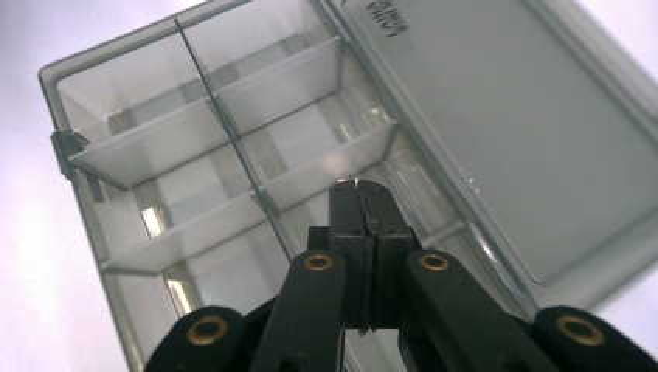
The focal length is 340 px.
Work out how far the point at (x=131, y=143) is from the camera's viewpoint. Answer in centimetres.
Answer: 14.4
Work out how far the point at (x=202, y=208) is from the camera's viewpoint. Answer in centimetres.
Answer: 17.1
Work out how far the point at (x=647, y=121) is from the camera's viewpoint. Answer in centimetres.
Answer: 17.9
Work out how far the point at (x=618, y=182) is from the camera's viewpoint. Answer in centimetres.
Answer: 17.0
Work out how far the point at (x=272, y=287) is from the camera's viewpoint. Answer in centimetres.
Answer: 15.9
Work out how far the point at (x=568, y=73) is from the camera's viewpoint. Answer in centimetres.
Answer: 19.0
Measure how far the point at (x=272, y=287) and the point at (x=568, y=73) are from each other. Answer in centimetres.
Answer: 20.0
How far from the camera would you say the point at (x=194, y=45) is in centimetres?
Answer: 17.2
